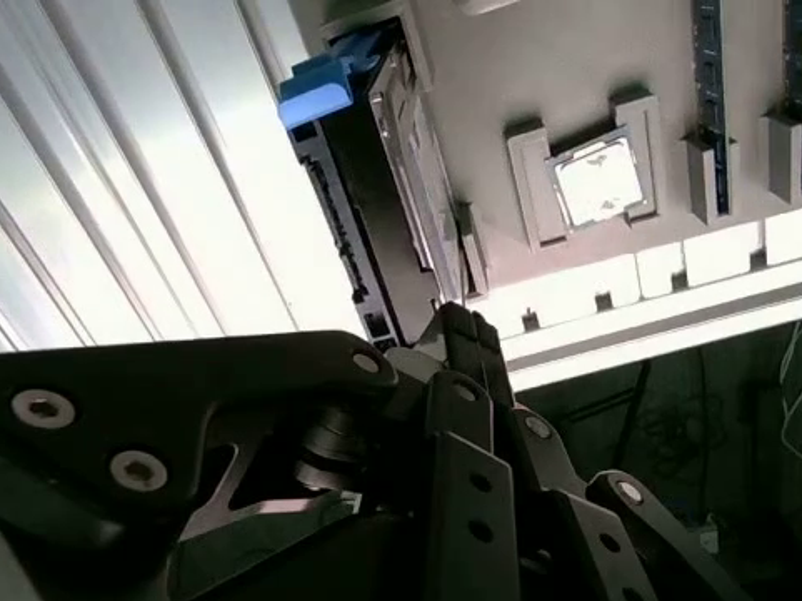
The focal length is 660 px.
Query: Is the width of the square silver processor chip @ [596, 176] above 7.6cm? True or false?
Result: False.
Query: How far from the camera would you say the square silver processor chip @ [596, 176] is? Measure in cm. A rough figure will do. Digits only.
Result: 30
